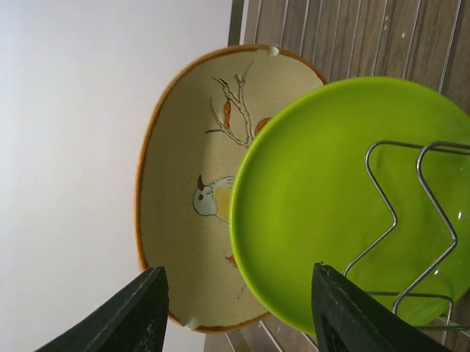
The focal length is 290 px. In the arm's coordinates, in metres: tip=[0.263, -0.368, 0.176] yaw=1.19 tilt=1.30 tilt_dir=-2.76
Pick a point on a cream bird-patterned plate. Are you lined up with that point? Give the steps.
Cream bird-patterned plate: at (184, 162)
Spot straight below the gripper: right of the image
Offset right in the image ≈ -0.066 m
Offset up in the image ≈ 0.067 m
Image right, in the arm's axes = (cos(yaw), sin(yaw)) = (cos(1.19), sin(1.19)) = (0.372, 0.928)
Image up, in the arm's axes = (-sin(yaw), cos(yaw)) = (-0.928, 0.372)
Move = offset right * image right + offset up * image up = -0.066 * (0.372, 0.928) + 0.067 * (-0.928, 0.372) = (-0.087, -0.036) m
New position = tip + move = (0.263, -0.368) + (-0.087, -0.036) = (0.176, -0.404) m
Length of the move = sqrt((-0.087)^2 + (-0.036)^2) = 0.094 m
Lined up (within 0.02 m)? 0.094 >= 0.02, so no
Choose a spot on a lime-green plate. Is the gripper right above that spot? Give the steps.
Lime-green plate: at (330, 206)
Spot straight below the gripper: right of the image
Offset right in the image ≈ -0.038 m
Offset up in the image ≈ 0.040 m
Image right, in the arm's axes = (cos(yaw), sin(yaw)) = (cos(1.19), sin(1.19)) = (0.372, 0.928)
Image up, in the arm's axes = (-sin(yaw), cos(yaw)) = (-0.928, 0.372)
Move = offset right * image right + offset up * image up = -0.038 * (0.372, 0.928) + 0.040 * (-0.928, 0.372) = (-0.051, -0.020) m
New position = tip + move = (0.263, -0.368) + (-0.051, -0.020) = (0.212, -0.388) m
Length of the move = sqrt((-0.051)^2 + (-0.020)^2) = 0.055 m
Lined up (within 0.02 m)? 0.055 >= 0.02, so no
